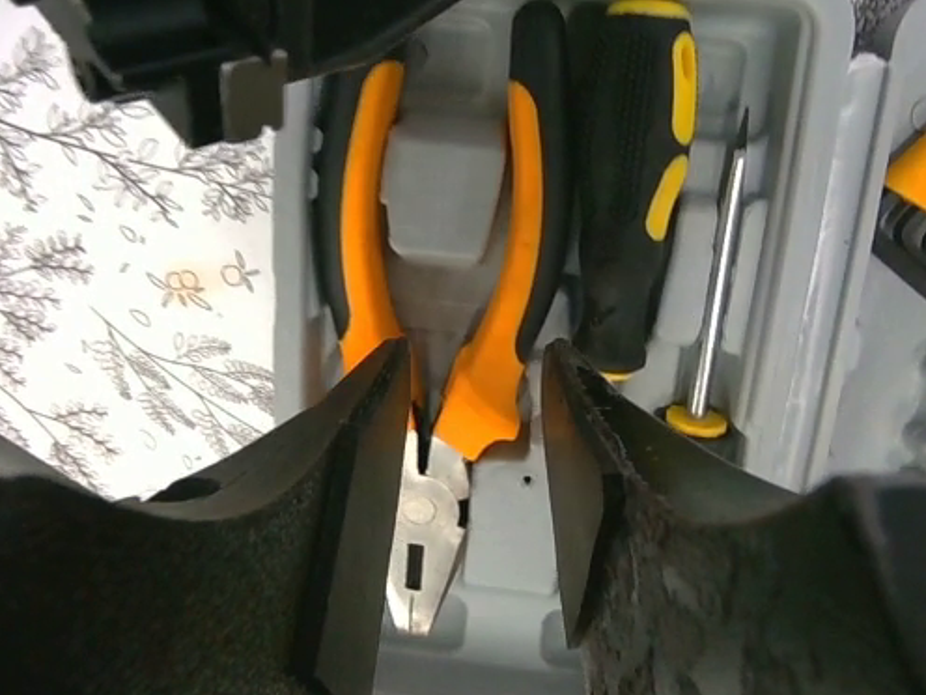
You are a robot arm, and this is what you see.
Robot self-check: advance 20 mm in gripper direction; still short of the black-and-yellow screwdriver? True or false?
True.

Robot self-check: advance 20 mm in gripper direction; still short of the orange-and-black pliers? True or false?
True.

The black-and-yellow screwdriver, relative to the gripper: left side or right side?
Right.

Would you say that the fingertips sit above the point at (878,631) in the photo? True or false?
True.

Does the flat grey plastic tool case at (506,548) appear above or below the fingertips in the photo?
Below.

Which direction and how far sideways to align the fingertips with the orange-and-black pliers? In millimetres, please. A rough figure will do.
Left by 25 mm.

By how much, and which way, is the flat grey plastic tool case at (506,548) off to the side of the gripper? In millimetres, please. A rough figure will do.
Right by 8 mm.

